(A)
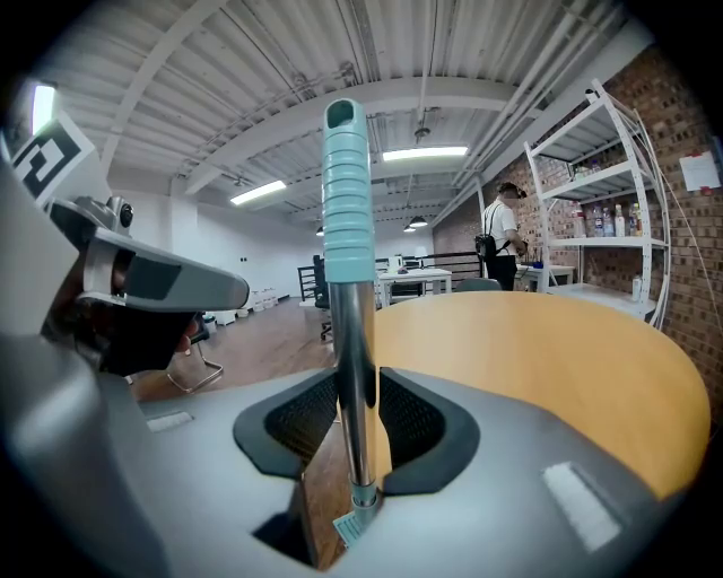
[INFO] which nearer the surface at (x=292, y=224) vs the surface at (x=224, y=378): the surface at (x=224, y=378)
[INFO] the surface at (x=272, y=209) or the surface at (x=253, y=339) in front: the surface at (x=253, y=339)
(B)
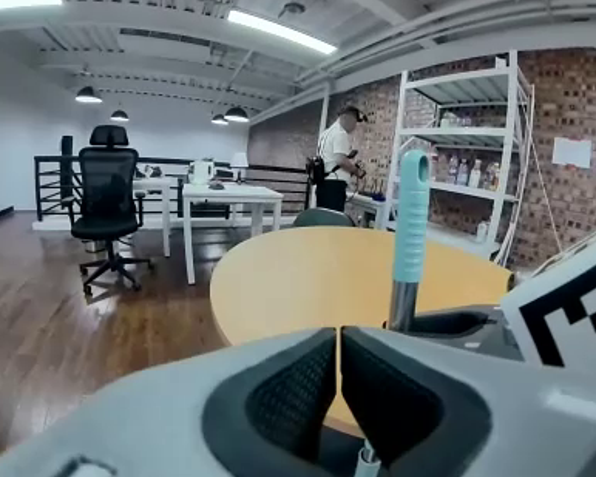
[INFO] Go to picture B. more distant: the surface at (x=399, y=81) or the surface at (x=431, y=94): the surface at (x=399, y=81)
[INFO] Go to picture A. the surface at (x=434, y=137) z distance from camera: 219 centimeters
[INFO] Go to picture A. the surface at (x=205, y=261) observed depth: 279 centimeters
